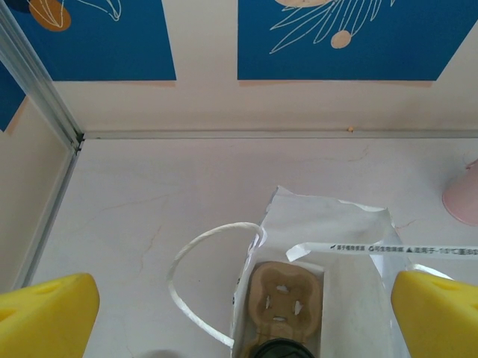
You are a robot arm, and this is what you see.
> Straight-line distance, gripper fingertips to the white gift bag @ 361,328? (in centimetres)
29.1 centimetres, roughly.
